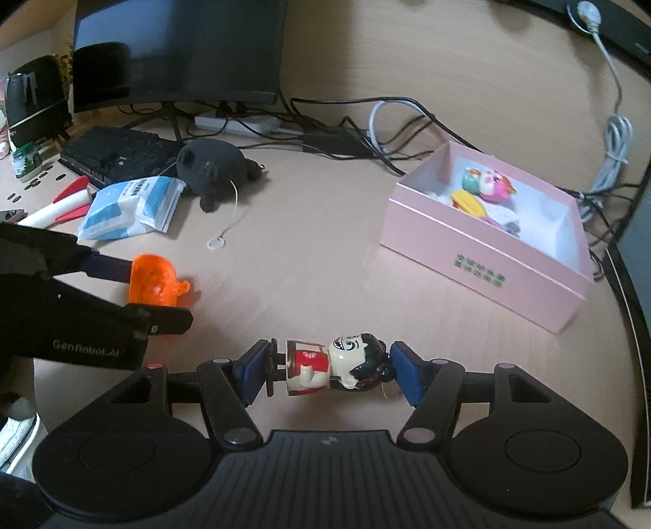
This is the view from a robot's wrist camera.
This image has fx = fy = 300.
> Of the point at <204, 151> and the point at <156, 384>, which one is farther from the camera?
point at <204, 151>
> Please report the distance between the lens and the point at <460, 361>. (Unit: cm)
20.4
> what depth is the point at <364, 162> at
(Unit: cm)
43.3
